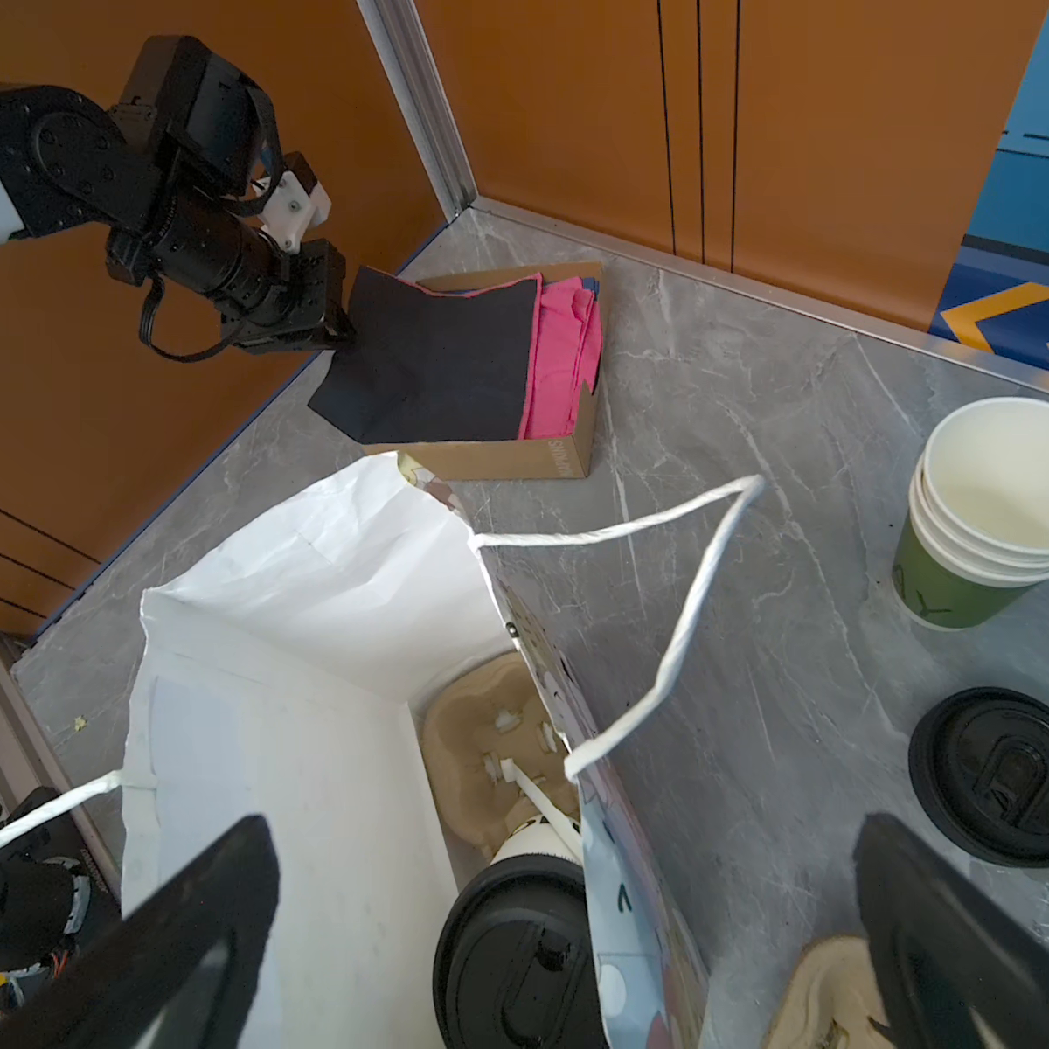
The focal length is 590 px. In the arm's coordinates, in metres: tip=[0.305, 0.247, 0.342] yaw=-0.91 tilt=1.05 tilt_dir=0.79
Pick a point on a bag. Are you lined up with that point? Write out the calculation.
Bag: at (326, 581)
Going straight down, the gripper lands at: (628, 875)
Error right in the picture ≈ -0.136 m
Error up in the picture ≈ 0.111 m
Picture right, in the arm's axes = (cos(yaw), sin(yaw)) = (cos(-0.91), sin(-0.91)) = (0.614, -0.790)
Picture up, in the arm's axes = (-sin(yaw), cos(yaw)) = (0.790, 0.614)
Move = error right * picture right + error up * picture up = -0.136 * (0.614, -0.790) + 0.111 * (0.790, 0.614) = (0.004, 0.176) m
Goal = tip + move = (0.305, 0.247) + (0.004, 0.176) = (0.309, 0.423) m
Length of the move = sqrt(0.004^2 + 0.176^2) = 0.176 m
Lined up (within 0.02 m)? 0.176 >= 0.02, so no
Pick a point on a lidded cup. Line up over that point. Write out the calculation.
Lidded cup: at (516, 945)
Going straight down, the gripper lands at: (628, 875)
Error right in the picture ≈ -0.060 m
Error up in the picture ≈ -0.017 m
Picture right, in the arm's axes = (cos(yaw), sin(yaw)) = (cos(-0.91), sin(-0.91)) = (0.614, -0.790)
Picture up, in the arm's axes = (-sin(yaw), cos(yaw)) = (0.790, 0.614)
Move = error right * picture right + error up * picture up = -0.060 * (0.614, -0.790) + (-0.017) * (0.790, 0.614) = (-0.050, 0.037) m
Goal = tip + move = (0.305, 0.247) + (-0.050, 0.037) = (0.255, 0.284) m
Length of the move = sqrt((-0.050)^2 + 0.037^2) = 0.062 m
Lined up before moving (within 0.02 m)? 0.062 >= 0.02, so no
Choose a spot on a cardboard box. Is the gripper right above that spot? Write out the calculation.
Cardboard box: at (497, 458)
Going straight down, the gripper lands at: (628, 875)
Error right in the picture ≈ -0.129 m
Error up in the picture ≈ 0.310 m
Picture right, in the arm's axes = (cos(yaw), sin(yaw)) = (cos(-0.91), sin(-0.91)) = (0.614, -0.790)
Picture up, in the arm's axes = (-sin(yaw), cos(yaw)) = (0.790, 0.614)
Move = error right * picture right + error up * picture up = -0.129 * (0.614, -0.790) + 0.310 * (0.790, 0.614) = (0.166, 0.292) m
Goal = tip + move = (0.305, 0.247) + (0.166, 0.292) = (0.471, 0.539) m
Length of the move = sqrt(0.166^2 + 0.292^2) = 0.336 m
Lined up (within 0.02 m)? 0.336 >= 0.02, so no
